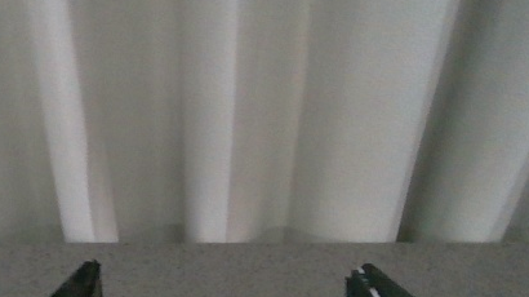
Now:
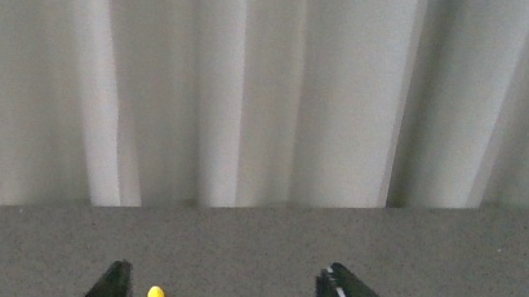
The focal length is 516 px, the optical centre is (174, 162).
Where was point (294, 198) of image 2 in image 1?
[293, 232]
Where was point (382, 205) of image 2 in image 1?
[393, 240]
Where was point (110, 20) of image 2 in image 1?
[73, 36]
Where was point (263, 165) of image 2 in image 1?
[258, 196]
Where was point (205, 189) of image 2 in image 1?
[192, 221]
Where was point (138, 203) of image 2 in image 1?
[115, 238]
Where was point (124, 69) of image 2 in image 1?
[93, 92]
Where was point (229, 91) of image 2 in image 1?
[217, 115]
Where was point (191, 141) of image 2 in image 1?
[175, 168]
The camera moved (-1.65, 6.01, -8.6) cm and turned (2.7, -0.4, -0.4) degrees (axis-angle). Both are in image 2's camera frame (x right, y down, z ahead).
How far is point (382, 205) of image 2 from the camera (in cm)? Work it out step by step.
Same point in image 1: (393, 240)
Lens distortion: small
Corrected for the turn = (393, 240) rotated by (-2.7, 0.4, 0.4) degrees = (398, 267)
Parallax in y = 267 - 205 = 62 px
Pixels from centre = 267 - 162 = 105 px
Depth = (focal length · move down - pixels from centre · move ahead) / parallax = (516 · 6.01 - 105 · (-8.6)) / 62 = (3101.16 - (-903)) / 62 = 4004.16 / 62 = 64.6 cm
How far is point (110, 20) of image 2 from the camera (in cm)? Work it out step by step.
Same point in image 1: (73, 36)
Lens distortion: small
Corrected for the turn = (73, 36) rotated by (-2.7, 0.4, 0.4) degrees = (79, 61)
Parallax in y = 61 - 20 = 41 px
Pixels from centre = 61 - 162 = -101 px
Depth = (focal length · move down - pixels from centre · move ahead) / parallax = (516 · 6.01 - (-101) · (-8.6)) / 41 = (3101.16 - 868.6) / 41 = 2232.56 / 41 = 54.5 cm
